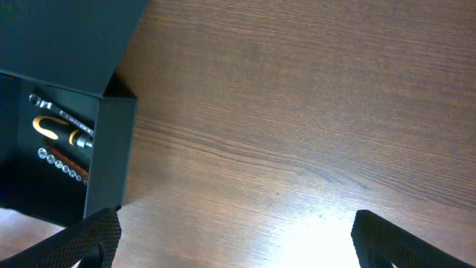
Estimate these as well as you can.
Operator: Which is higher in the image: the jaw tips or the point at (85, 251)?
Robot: the jaw tips
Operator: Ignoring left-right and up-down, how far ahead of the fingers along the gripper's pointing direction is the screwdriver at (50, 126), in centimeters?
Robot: 25.3 centimeters
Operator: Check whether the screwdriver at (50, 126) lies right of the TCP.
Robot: no
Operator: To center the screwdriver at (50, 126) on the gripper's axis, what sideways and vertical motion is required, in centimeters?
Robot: left: 27.8 centimeters; down: 6.7 centimeters
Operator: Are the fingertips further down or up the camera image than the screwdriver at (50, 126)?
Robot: down
